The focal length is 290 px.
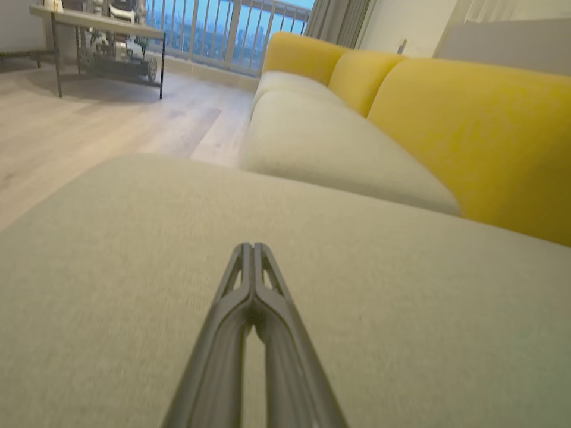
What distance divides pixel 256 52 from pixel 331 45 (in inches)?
51.77

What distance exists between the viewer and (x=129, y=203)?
0.326m

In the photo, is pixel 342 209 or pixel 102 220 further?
pixel 342 209

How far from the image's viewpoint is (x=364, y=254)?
1.140 ft

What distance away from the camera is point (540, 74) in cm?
78.0

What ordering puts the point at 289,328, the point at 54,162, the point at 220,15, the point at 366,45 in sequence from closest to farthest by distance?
the point at 289,328
the point at 54,162
the point at 366,45
the point at 220,15

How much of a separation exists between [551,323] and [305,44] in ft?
8.850

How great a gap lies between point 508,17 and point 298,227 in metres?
2.051

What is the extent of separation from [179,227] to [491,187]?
777 mm

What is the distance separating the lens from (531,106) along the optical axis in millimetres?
720

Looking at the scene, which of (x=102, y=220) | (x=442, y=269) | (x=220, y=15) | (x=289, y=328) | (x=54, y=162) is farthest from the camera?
(x=220, y=15)

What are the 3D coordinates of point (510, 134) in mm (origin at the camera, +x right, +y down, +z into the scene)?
(544, -194, 749)

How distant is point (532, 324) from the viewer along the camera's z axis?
327 mm

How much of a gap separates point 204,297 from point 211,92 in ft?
9.199

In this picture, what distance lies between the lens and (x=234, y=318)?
7.4cm

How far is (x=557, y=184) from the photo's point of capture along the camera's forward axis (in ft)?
2.271

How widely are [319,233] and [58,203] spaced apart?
1.018 ft

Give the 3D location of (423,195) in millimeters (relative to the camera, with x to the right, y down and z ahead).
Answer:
(351, -49, 785)

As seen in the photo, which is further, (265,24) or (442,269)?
(265,24)

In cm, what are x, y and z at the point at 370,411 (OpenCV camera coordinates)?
(5.9, 13.7, 20.9)

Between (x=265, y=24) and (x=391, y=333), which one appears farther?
(x=265, y=24)

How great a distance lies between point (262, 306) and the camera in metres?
0.078

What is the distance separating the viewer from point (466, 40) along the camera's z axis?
4.964 ft
